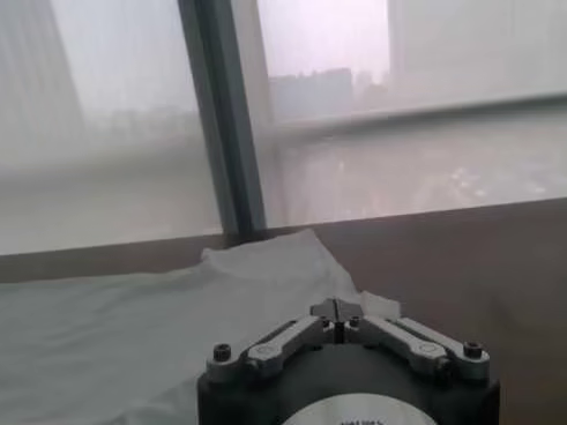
Q: From where this photo was taken, how far away is the spot at x=444, y=89?
A: Estimated at 70.5 centimeters.
Q: Please tell me the depth of the spot at x=277, y=118 as seen from the camera.
A: I'd say 76.7 centimeters.
Q: The spot at x=405, y=66 and the spot at x=459, y=198: distance?
A: Straight line: 28.8 centimeters.
Q: If I drew a straight line from the spot at x=541, y=53 to the spot at x=350, y=180, how long would it be?
A: roughly 42.1 centimeters
Q: Report the depth value at the spot at x=459, y=198.
A: 77.0 centimeters or so.
